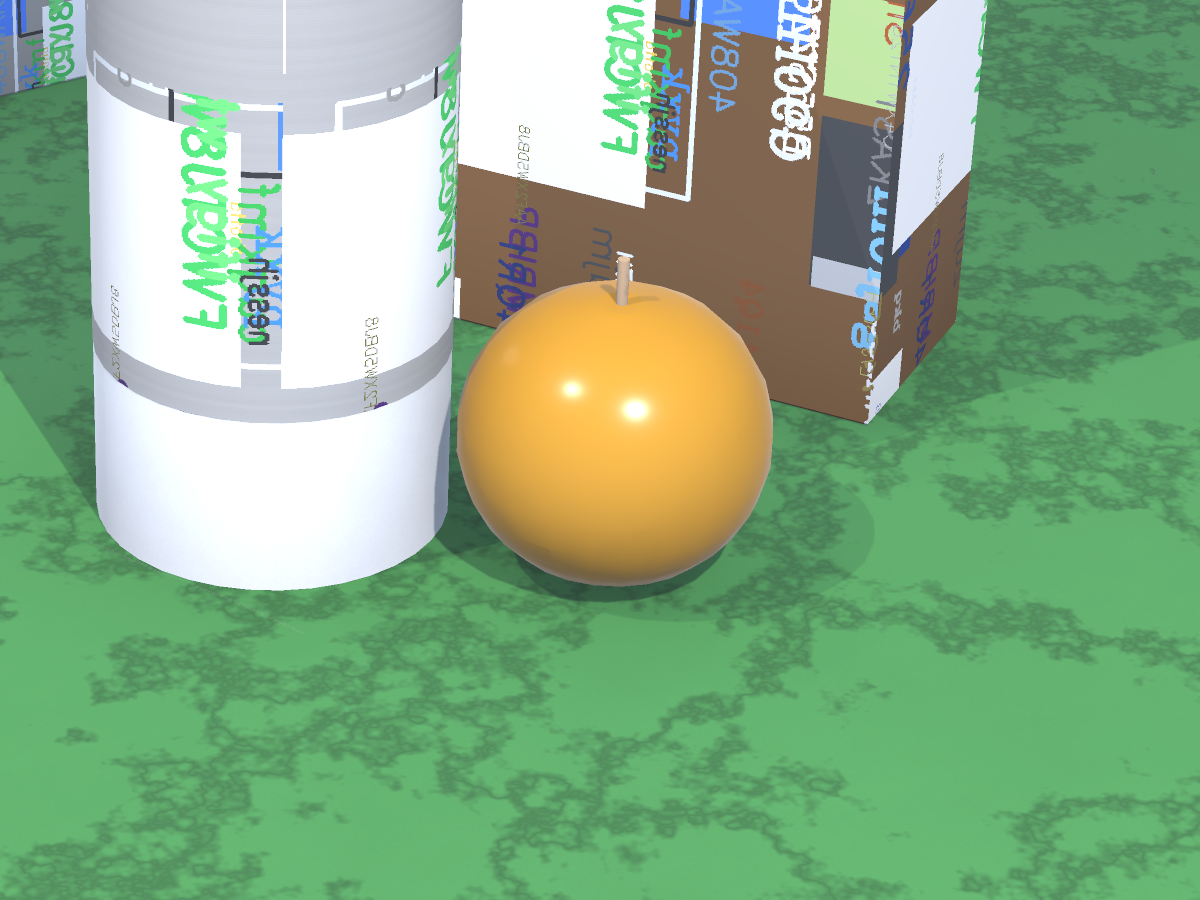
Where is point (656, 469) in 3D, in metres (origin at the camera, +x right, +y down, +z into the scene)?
(0.011, 0.004, 0.799)

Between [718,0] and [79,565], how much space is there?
0.609ft

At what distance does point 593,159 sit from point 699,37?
0.043 m

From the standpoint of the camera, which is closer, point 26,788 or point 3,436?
point 26,788

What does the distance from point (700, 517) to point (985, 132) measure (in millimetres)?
265

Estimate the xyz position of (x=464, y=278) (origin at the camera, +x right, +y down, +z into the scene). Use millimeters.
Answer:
(-32, -40, 929)

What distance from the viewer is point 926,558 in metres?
0.850

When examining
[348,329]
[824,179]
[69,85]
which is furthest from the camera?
[69,85]

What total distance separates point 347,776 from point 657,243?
0.601ft

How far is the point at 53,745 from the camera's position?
774 millimetres

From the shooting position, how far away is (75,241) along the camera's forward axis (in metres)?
0.963

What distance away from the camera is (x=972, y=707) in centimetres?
80.0

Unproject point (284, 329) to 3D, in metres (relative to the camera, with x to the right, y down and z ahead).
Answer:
(-0.063, -0.024, 0.797)

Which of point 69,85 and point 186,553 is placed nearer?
point 186,553

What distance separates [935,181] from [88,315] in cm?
20.0

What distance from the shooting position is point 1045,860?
2.478ft

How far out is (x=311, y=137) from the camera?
777 millimetres

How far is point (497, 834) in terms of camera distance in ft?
2.477

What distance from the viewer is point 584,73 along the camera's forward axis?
89.0 centimetres

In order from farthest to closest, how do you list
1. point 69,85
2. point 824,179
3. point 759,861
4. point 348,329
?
point 69,85
point 824,179
point 348,329
point 759,861

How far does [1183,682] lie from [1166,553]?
0.051 meters

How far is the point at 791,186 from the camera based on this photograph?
2.888 ft
